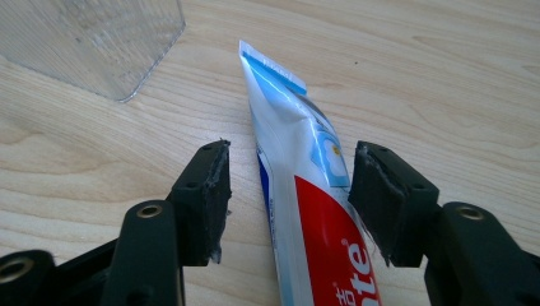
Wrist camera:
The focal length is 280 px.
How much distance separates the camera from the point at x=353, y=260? Approximately 3.9 inches.
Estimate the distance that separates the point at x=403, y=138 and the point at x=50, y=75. Approximately 9.0 inches.
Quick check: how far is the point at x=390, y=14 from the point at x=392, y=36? That's roughly 0.9 inches.
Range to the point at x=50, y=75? Estimated at 7.1 inches.
